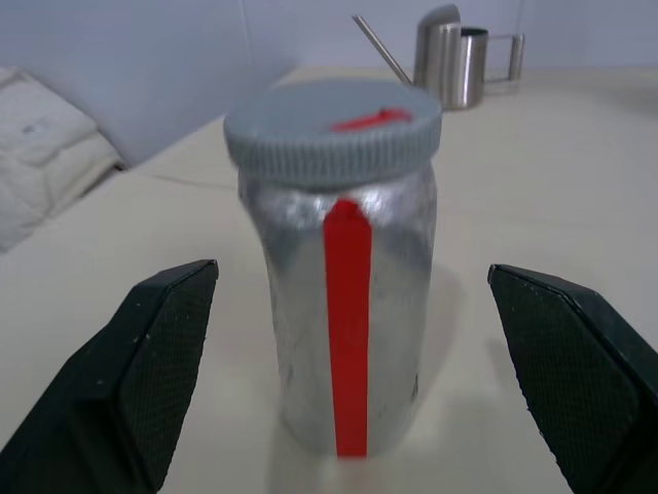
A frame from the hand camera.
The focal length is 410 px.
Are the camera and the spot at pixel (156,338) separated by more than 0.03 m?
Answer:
yep
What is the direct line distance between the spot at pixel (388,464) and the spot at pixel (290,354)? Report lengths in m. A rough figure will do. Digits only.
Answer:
0.05
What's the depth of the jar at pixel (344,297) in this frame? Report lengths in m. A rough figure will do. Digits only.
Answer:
0.09
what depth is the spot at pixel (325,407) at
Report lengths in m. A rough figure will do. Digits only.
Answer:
0.12
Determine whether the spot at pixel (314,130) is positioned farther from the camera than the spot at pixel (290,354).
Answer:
nope
